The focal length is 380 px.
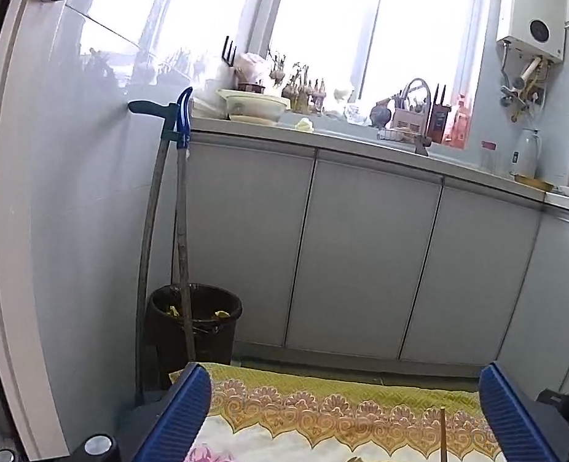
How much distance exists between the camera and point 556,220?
1018 mm

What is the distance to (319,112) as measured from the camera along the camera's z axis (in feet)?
5.466

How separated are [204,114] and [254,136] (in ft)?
0.810

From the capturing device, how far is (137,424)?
7.8 cm

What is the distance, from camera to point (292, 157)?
1.109 metres

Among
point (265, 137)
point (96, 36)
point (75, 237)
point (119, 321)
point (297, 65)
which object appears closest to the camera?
point (96, 36)

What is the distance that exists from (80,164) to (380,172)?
836 mm

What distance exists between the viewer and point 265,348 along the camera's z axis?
124.4 cm

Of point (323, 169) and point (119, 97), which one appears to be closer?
point (119, 97)

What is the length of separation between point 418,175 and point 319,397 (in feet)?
2.512

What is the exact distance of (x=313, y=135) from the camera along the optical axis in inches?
42.51

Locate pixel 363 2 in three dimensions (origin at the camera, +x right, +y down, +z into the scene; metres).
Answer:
(0.347, -1.173, 1.649)

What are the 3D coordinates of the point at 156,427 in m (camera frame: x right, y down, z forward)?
(-0.032, 0.045, 0.078)

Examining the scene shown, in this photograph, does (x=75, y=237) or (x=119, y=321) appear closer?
(x=75, y=237)

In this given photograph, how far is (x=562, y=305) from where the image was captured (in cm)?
91.7

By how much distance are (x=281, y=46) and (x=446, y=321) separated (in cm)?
145.1

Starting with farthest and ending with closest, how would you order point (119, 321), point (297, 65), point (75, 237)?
point (297, 65)
point (119, 321)
point (75, 237)

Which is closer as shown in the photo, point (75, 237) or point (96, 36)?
point (96, 36)

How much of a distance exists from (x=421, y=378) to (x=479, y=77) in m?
1.397

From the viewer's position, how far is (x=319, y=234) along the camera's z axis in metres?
1.152

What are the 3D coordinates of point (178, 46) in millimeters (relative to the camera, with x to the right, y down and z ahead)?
(-287, -473, 872)

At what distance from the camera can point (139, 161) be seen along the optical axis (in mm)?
812

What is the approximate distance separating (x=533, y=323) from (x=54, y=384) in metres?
1.338
